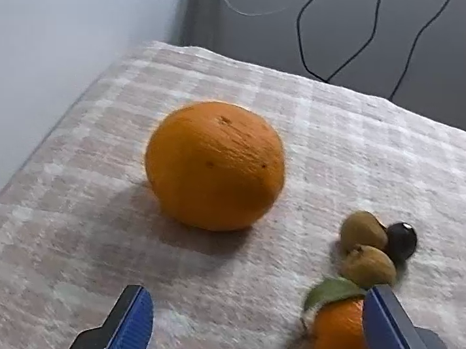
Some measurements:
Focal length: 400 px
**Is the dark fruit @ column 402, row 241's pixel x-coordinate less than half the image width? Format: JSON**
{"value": "no"}

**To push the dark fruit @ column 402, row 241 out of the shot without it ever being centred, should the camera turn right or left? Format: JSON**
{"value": "left"}

